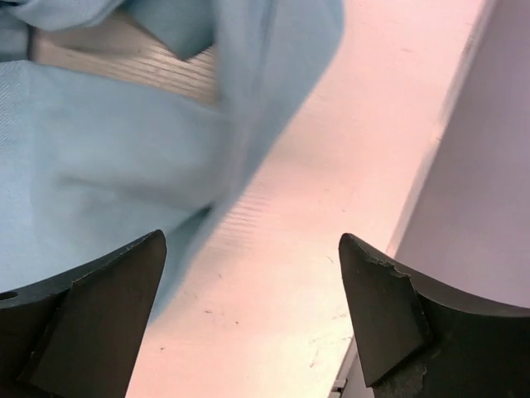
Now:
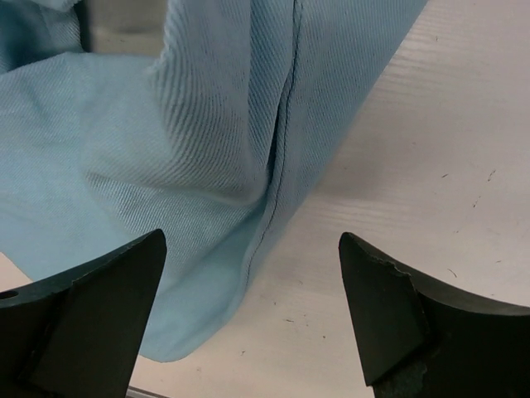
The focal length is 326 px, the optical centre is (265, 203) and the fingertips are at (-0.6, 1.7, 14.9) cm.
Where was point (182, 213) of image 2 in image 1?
[134, 216]
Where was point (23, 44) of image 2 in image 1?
out of view
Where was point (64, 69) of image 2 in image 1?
[17, 75]
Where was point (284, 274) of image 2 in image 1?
[207, 270]
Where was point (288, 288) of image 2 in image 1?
[209, 283]
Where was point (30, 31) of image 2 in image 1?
out of view
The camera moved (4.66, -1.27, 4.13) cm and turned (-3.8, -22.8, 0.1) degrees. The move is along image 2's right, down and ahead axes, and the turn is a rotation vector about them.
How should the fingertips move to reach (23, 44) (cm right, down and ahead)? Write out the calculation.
Match in image 1: out of view, so can't triangulate
Depth by eye ≈ 16.8 cm
Right of the camera ≈ -12.7 cm
Down from the camera ≈ -8.3 cm
Offset = (right, down, depth) − fingertips = (-12.7, -8.3, 16.8) − (-0.6, 1.7, 14.9) = (-12.1, -10.0, 1.9) cm
Between the fingers? no
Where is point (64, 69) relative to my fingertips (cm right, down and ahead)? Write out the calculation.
Match in image 1: (17, 75)
Lens distortion: small
Without the rotation = (17, 75) rotated by (3.8, 22.8, -0.1) degrees = (177, 75)
Parallax in x = 177 − 64 = 113 px
Pixels from centre = 177 − 265 = -88 px
Depth = (focal length × move right − pixels from centre × move ahead) / parallax = (326 × 4.66 − (-88) × 4.13) / 113 = (1519.16 − (-363.44)) / 113 = 1882.6 / 113 = 16.7 cm
Right of the camera ≈ -10.5 cm
Down from the camera ≈ -7.0 cm
Offset = (right, down, depth) − fingertips = (-10.5, -7.0, 16.7) − (-0.6, 1.7, 14.9) = (-9.9, -8.7, 1.8) cm
Between the fingers? no
